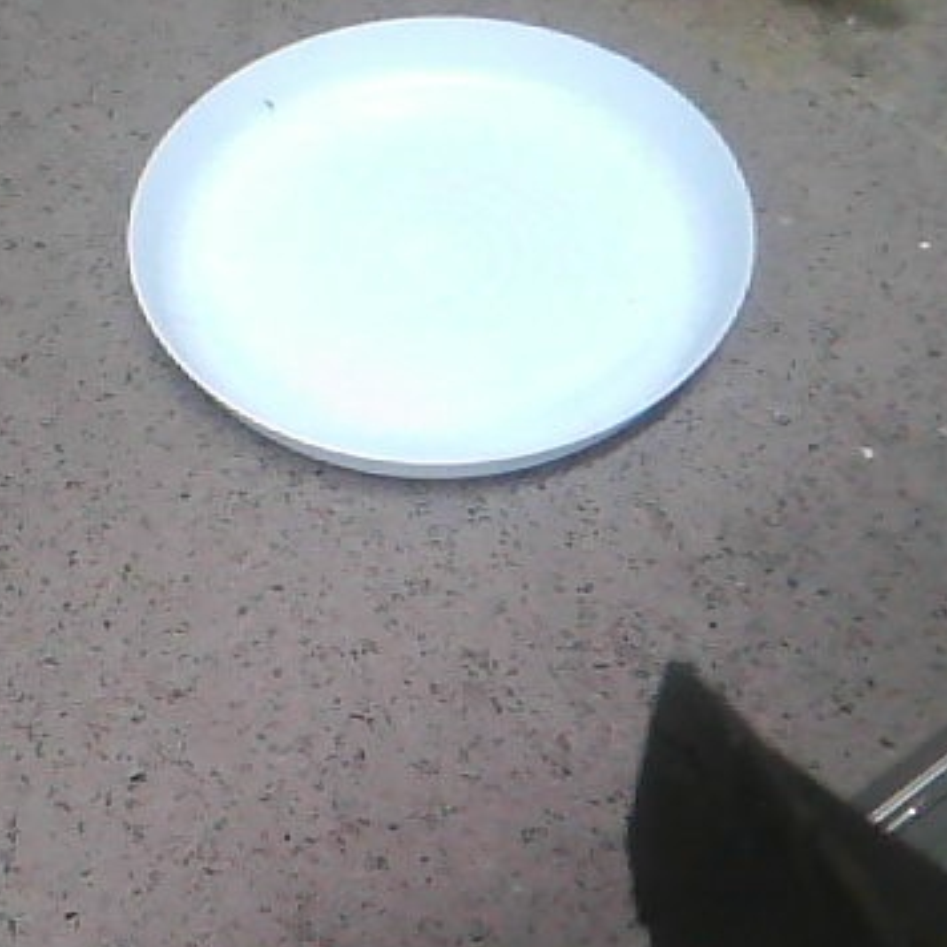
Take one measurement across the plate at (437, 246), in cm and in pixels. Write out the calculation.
Physical size: about 18.1 cm
Edge pixels: (129, 246), (751, 246)
Apparent size = 751 - 129 = 622 px
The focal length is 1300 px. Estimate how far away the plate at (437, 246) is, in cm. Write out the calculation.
Depth = focal length * physical size / apparent size = 1300 * 18.1 / 622 = 37.8 cm
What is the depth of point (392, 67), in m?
0.438
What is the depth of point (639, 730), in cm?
31.4
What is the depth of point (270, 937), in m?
0.291
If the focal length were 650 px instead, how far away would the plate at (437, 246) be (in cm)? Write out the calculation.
Depth = focal length * physical size / apparent size = 650 * 18.1 / 622 = 18.9 cm
